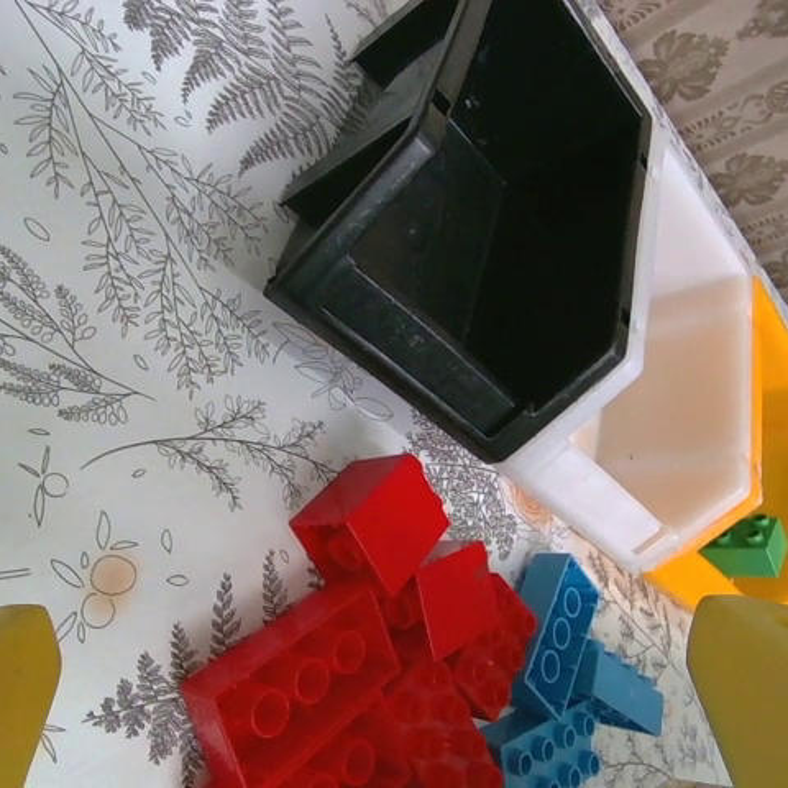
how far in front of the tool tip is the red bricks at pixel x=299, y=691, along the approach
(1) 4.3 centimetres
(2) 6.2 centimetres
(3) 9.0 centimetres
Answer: 2
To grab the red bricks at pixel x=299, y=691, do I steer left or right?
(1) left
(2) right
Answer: 1
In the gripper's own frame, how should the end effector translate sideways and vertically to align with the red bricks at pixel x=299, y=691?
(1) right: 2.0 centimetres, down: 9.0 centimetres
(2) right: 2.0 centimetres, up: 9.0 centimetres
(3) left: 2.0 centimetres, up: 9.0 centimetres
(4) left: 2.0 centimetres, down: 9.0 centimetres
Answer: 4
